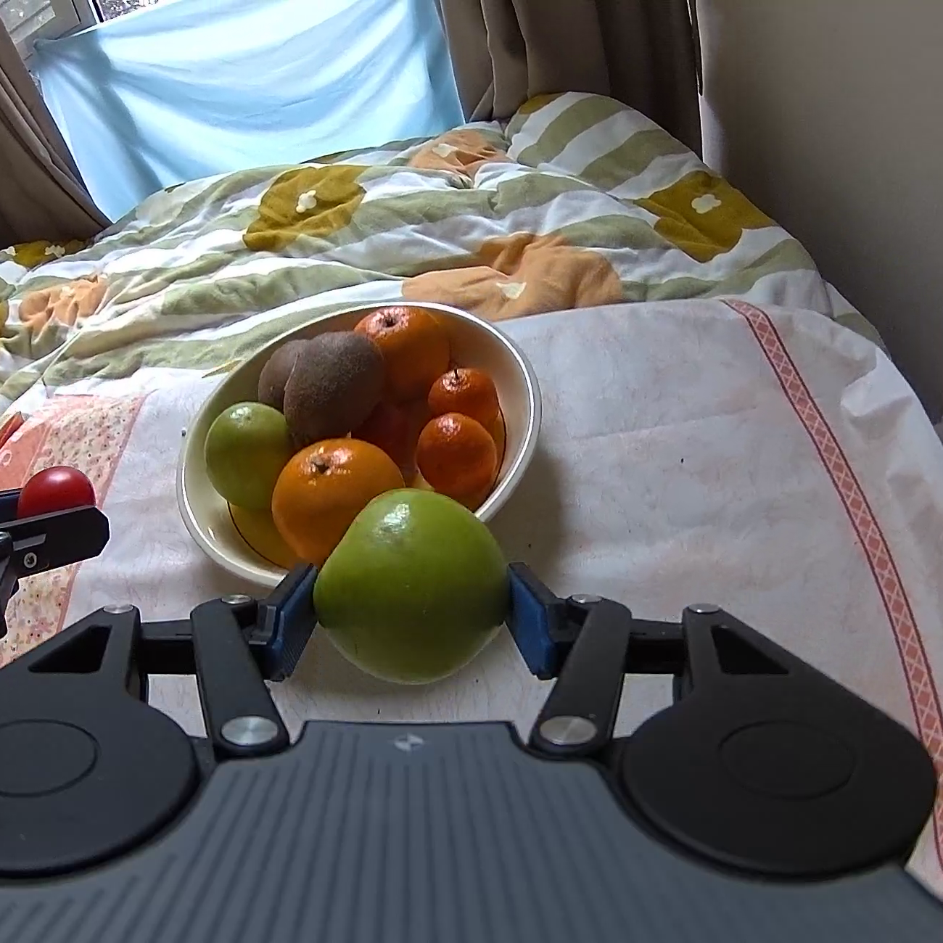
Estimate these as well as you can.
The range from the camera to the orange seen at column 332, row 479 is 22.9 centimetres.
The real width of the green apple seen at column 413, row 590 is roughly 4.2 centimetres.
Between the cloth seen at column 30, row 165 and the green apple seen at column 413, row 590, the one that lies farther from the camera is the cloth.
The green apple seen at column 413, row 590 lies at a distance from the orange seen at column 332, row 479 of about 12.1 centimetres.
